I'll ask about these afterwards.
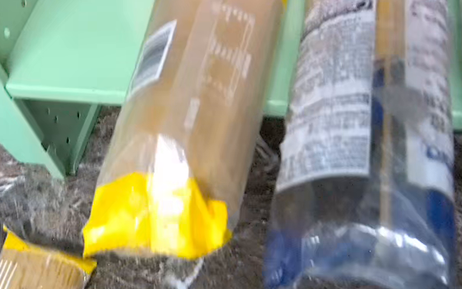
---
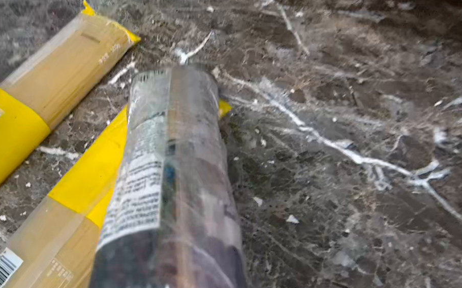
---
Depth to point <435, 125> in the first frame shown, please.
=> 17.6 centimetres.
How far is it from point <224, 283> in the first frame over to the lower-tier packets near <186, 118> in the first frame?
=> Around 16.8 centimetres.
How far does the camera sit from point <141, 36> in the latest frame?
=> Point <141, 36> in the latest frame sits about 39.1 centimetres away.
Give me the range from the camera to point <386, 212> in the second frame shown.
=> Maybe 28.4 centimetres.
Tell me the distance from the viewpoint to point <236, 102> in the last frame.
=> Maybe 34.0 centimetres.
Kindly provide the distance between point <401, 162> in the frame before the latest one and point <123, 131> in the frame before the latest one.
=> approx 11.0 centimetres
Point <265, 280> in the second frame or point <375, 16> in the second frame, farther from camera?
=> The farther one is point <375, 16> in the second frame.
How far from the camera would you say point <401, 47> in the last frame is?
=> About 38.7 centimetres.
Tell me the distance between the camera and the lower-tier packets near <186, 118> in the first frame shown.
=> Depth: 17.2 centimetres.
